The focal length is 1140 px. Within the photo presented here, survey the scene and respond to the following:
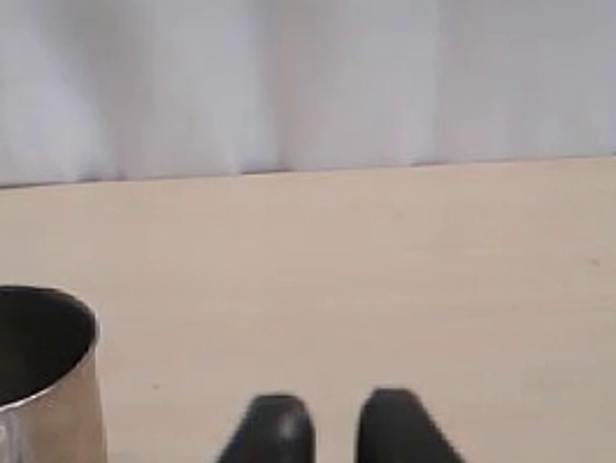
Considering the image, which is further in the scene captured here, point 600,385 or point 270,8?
point 270,8

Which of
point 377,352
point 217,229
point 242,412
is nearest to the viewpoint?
point 242,412

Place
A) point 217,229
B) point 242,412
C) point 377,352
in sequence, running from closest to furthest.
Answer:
1. point 242,412
2. point 377,352
3. point 217,229

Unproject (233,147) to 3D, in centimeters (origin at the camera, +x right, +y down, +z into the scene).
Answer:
(-4.7, -5.3, 71.9)

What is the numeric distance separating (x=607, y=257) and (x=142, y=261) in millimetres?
252

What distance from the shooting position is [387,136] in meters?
0.724

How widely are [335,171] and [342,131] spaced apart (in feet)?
0.088

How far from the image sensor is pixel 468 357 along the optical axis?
0.535 meters

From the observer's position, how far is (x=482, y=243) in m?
0.640

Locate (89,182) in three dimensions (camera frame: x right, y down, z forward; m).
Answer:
(-0.138, -0.031, 0.721)

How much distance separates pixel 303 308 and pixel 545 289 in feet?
0.412

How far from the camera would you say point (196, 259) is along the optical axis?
2.051 feet

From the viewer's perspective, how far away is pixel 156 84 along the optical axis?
69.5 centimetres

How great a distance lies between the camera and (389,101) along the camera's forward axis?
0.713m

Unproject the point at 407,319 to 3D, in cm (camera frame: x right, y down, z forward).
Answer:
(4.9, 4.4, 56.5)

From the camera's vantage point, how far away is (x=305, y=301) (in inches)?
22.94

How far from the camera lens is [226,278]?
0.606 metres

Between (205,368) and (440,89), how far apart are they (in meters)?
0.269

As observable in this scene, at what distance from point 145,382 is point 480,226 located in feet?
0.758

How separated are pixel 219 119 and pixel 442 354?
0.244 m

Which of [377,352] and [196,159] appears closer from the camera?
[377,352]

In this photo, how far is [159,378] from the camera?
524mm

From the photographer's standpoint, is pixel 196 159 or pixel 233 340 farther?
pixel 196 159
